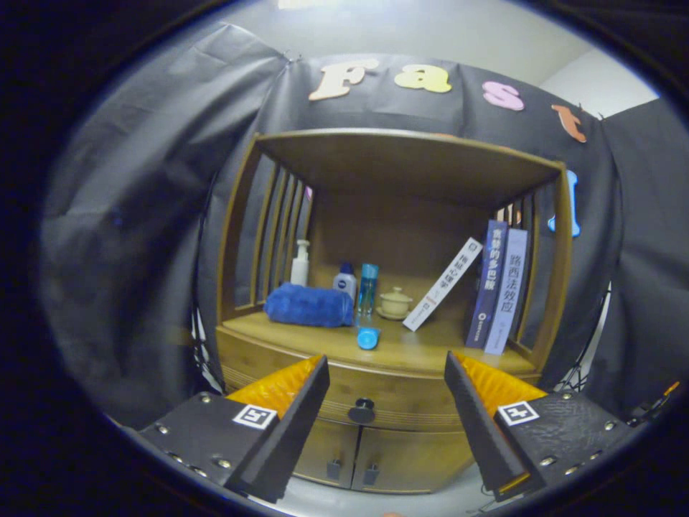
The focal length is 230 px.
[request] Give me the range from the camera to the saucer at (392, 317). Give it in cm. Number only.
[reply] 52.3
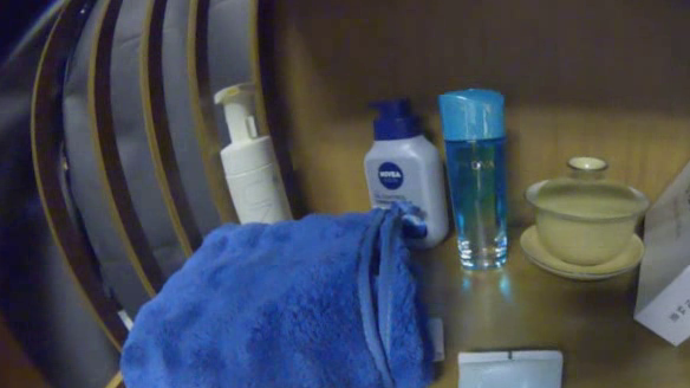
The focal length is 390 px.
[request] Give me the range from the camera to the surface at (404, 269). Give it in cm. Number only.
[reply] 16.9
